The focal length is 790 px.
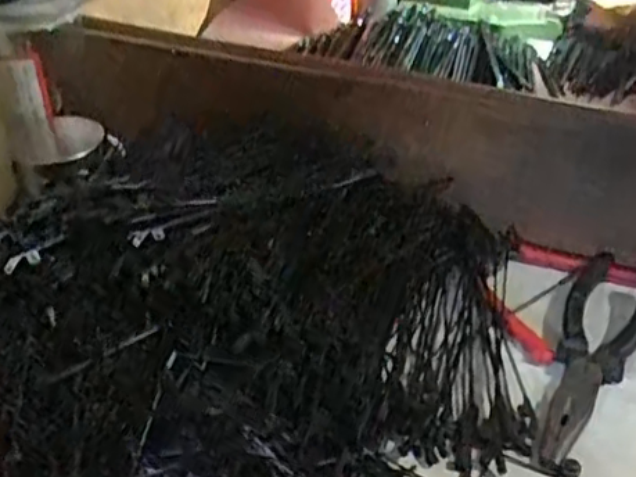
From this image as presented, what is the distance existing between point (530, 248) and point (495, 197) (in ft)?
0.15

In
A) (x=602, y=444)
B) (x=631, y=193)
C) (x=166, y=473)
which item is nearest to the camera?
(x=166, y=473)

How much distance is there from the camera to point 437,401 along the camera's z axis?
44.1 centimetres

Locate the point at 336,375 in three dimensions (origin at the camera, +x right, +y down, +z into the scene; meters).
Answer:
(0.010, 0.075, 0.434)

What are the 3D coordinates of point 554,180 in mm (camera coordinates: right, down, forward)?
(166, -40, 551)

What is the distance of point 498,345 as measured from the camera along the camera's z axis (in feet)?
1.57

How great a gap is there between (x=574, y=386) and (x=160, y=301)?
236mm

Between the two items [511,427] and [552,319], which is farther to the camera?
[552,319]

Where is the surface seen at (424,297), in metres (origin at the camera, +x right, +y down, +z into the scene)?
(0.070, 0.039, 0.519)

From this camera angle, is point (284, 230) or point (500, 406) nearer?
point (500, 406)

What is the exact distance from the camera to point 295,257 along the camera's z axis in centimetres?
48.2

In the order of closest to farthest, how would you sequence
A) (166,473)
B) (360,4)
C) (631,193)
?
(166,473) → (631,193) → (360,4)

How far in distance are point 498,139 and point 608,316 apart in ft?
0.47

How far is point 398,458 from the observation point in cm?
41.5

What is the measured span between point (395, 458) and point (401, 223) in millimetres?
184

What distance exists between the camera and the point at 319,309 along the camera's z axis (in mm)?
454

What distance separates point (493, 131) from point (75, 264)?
0.951 feet

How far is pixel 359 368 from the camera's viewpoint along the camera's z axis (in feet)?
1.46

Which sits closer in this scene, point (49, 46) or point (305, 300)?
point (305, 300)

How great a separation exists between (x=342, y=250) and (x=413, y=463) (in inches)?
6.15

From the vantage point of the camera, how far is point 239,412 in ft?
1.33

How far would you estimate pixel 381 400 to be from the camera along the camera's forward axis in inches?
17.20

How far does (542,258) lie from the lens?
22.16 inches
